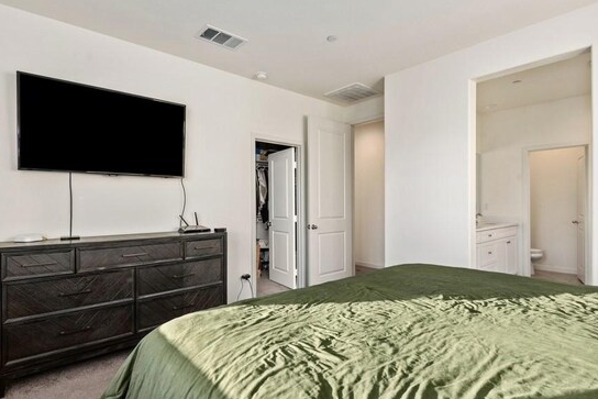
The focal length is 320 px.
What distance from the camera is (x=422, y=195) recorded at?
335 centimetres

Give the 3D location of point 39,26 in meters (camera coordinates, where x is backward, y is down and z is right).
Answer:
(-2.52, -1.33, -2.01)

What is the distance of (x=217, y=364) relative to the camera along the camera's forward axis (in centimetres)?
89

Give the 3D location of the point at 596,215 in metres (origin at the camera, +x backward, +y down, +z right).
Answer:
(-2.36, 0.12, 2.21)

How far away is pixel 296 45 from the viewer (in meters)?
2.98

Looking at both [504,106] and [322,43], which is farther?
[504,106]

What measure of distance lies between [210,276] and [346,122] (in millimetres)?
3019

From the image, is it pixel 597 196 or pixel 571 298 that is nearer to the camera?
pixel 571 298

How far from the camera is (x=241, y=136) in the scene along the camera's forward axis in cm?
370

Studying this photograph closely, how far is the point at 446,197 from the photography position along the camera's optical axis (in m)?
3.16

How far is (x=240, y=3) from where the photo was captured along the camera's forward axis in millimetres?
2341

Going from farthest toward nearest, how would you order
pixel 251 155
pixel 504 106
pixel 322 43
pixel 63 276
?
pixel 504 106, pixel 251 155, pixel 322 43, pixel 63 276

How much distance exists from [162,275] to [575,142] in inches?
205

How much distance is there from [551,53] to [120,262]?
372 cm

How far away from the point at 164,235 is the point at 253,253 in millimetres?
1257

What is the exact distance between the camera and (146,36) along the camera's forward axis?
9.29 feet

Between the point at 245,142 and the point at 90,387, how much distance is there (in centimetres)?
260

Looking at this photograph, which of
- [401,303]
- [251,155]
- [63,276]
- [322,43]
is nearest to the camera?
[401,303]

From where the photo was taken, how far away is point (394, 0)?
2308 mm

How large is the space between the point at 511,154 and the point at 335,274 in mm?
3244

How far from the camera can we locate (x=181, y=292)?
8.82ft

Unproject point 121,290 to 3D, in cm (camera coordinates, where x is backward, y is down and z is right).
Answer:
(-239, 67, -131)

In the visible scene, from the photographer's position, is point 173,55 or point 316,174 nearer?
point 173,55
